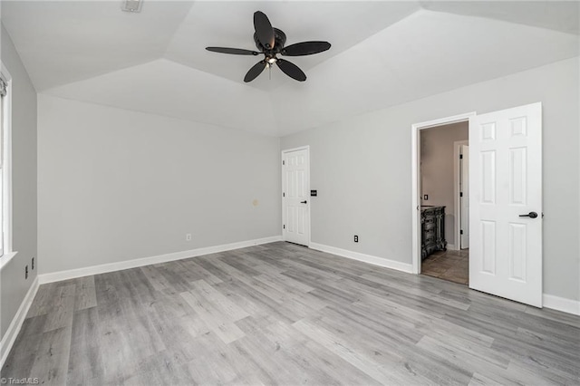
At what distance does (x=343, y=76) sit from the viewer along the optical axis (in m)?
3.45

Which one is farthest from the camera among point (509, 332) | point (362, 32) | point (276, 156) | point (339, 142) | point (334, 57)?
point (276, 156)

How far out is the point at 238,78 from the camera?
3.74 metres

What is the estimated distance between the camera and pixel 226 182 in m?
4.93

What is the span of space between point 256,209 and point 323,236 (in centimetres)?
162

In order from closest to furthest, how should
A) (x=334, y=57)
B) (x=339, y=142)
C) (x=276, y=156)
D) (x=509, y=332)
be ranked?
(x=509, y=332) < (x=334, y=57) < (x=339, y=142) < (x=276, y=156)

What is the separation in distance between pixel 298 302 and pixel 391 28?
3102mm

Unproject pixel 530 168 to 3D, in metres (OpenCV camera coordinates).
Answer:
(2.52, -0.26, 2.53)

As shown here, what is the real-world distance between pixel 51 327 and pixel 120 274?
56.4 inches

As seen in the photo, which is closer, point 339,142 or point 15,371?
point 15,371

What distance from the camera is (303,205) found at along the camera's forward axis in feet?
17.3

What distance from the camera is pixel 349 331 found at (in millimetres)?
2090

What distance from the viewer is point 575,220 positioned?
2.36 metres

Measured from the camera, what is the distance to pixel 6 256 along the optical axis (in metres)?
2.00

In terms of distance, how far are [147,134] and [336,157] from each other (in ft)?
10.8

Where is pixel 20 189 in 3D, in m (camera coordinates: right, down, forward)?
(-2.72, -0.03, 2.44)

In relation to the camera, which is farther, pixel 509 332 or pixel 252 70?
pixel 252 70

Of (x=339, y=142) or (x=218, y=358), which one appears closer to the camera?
(x=218, y=358)

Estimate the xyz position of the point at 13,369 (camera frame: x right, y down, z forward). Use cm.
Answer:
(-189, 120, 165)

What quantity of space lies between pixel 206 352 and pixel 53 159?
11.1 feet

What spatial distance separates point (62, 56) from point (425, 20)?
12.4ft

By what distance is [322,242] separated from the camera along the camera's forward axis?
4.81m

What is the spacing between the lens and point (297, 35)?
8.70 ft
